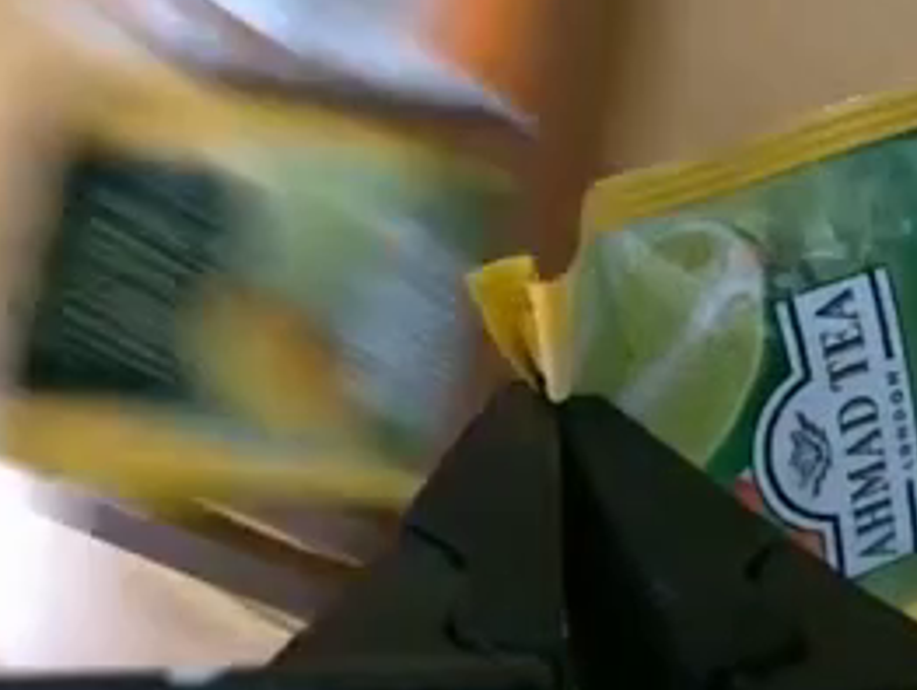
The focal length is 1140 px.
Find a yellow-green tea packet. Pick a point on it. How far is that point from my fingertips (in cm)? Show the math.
Where the fingertips would meet: at (569, 440), depth ≈ 11.0 cm
Yellow-green tea packet: at (239, 369), depth ≈ 19.7 cm
Ahead = object depth - fingertip depth = 19.7 - 11.0 = 8.7 cm
Right of the fingertips ≈ -4.9 cm
Down from the fingertips ≈ 0.3 cm
Straight-line distance = √(ahead² + right² + down²) = √(8.7² + (-4.9)² + 0.3²) = 10.0 cm
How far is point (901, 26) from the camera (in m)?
0.210
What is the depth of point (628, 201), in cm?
11.4
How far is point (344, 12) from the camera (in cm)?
19.5
